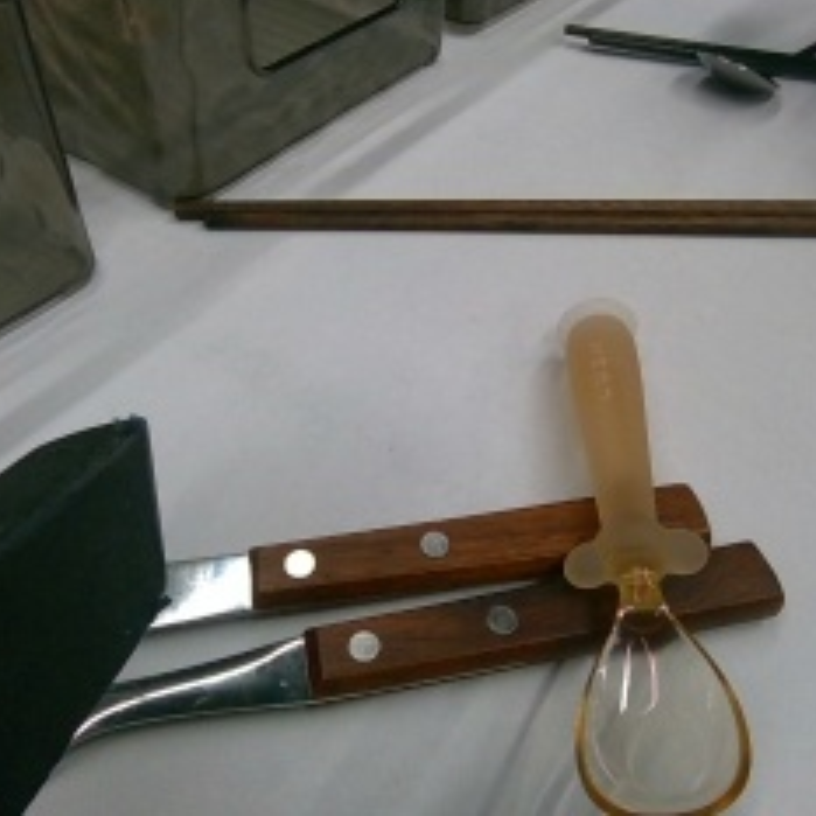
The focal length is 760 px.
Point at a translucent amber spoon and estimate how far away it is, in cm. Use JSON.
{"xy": [660, 719], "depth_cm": 12.9}
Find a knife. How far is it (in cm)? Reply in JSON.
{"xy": [506, 544], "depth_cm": 15.8}
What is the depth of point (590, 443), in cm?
17.1
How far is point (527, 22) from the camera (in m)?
0.35
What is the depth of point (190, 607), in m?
0.14
